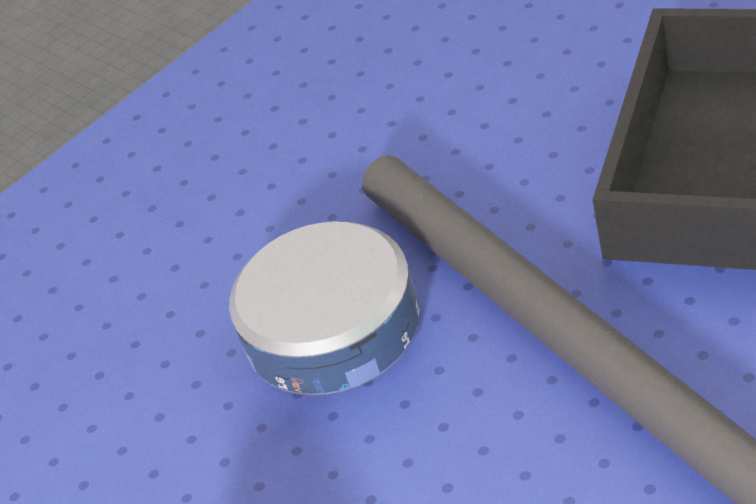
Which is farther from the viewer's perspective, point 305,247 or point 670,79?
point 670,79

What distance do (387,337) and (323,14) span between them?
295 millimetres

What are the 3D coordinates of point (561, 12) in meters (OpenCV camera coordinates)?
(0.104, -0.135, 0.865)

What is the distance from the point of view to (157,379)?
73.0 cm

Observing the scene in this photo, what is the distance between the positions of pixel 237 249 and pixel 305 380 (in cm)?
11.9

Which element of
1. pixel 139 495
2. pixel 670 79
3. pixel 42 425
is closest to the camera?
pixel 139 495

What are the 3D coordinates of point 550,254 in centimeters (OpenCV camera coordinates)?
(8.3, 0.1, 73.1)

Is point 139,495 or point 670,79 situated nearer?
point 139,495

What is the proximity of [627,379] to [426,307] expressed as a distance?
0.403 ft

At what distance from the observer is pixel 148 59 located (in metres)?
2.48

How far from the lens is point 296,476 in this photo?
669 millimetres

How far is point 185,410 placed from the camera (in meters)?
0.71

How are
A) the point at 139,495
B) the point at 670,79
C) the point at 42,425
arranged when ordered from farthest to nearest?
the point at 670,79 → the point at 42,425 → the point at 139,495

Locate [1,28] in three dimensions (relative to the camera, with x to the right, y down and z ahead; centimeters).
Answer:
(-65.0, -38.6, 264.7)

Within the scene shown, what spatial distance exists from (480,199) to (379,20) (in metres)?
0.18

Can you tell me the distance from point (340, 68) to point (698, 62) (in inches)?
8.03

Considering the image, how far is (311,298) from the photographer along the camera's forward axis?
0.69 m

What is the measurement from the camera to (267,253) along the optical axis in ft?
2.37

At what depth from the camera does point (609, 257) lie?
719 mm

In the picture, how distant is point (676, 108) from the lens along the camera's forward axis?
78.1 centimetres

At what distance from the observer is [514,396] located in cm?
67.4

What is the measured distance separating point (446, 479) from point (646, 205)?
15.4 centimetres
